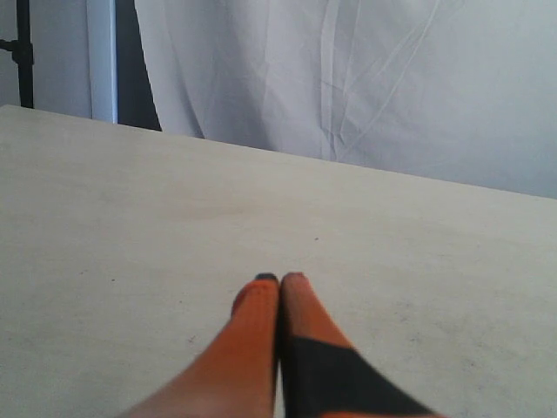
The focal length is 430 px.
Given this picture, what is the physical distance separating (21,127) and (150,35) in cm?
27.7

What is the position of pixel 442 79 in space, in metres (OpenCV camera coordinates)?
(0.296, -0.198, 0.777)

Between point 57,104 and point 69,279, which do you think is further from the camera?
point 57,104

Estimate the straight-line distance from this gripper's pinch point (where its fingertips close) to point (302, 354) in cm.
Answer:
4.3

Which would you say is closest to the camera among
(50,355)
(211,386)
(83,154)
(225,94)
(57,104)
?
(211,386)

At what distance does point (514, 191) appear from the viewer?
865 millimetres

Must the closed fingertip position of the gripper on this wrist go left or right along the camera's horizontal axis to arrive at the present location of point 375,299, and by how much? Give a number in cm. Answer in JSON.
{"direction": "right", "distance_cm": 9.7}

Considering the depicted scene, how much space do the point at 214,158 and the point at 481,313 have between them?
0.412 metres

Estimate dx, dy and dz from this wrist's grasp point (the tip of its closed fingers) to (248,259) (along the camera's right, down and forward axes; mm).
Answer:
(-33, 42, 335)

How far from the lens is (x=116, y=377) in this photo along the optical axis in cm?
31.2

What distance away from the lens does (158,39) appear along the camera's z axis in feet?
2.607

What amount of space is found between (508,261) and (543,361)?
0.163 m

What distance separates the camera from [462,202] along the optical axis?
0.671m

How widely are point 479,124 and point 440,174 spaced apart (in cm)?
11.8

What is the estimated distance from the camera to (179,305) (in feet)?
1.254

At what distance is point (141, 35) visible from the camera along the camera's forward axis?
2.507 feet

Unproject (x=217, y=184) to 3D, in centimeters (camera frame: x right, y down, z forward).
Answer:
(-8.4, -0.7, 58.6)

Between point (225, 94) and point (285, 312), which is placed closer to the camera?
point (285, 312)

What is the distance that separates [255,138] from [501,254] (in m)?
0.488

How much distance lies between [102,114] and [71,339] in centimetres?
85.8

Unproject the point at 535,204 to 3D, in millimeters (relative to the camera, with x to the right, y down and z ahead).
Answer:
(424, 24, 713)

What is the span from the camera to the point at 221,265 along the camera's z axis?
1.440ft

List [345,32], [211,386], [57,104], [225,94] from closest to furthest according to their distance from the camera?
[211,386] < [345,32] < [225,94] < [57,104]

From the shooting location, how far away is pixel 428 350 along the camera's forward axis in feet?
1.267

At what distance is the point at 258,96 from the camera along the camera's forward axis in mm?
811

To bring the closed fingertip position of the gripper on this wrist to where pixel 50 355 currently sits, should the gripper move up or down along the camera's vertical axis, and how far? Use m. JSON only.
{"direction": "down", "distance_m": 0.090}

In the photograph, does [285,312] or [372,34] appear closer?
[285,312]
